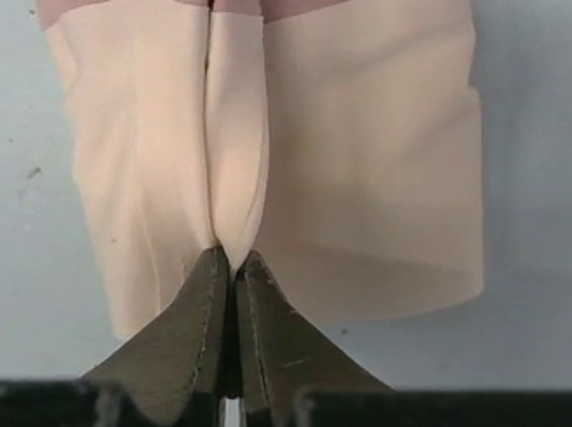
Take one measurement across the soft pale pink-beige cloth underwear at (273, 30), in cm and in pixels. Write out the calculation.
True size ≈ 9.9 cm
Edges: (55, 62), (468, 3)
Size in the image = sqrt((468 - 55)^2 + (62 - 3)^2) = 417 px
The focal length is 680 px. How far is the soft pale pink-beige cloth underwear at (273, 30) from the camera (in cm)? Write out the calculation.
Depth = focal length * true size / size in the image = 680 * 9.9 / 417 = 16.1 cm
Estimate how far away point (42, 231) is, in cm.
17.7
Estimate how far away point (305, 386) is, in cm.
7.8
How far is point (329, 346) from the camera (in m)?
0.092
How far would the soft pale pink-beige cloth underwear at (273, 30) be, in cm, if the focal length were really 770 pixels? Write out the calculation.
Depth = focal length * true size / size in the image = 770 * 9.9 / 417 = 18.3 cm
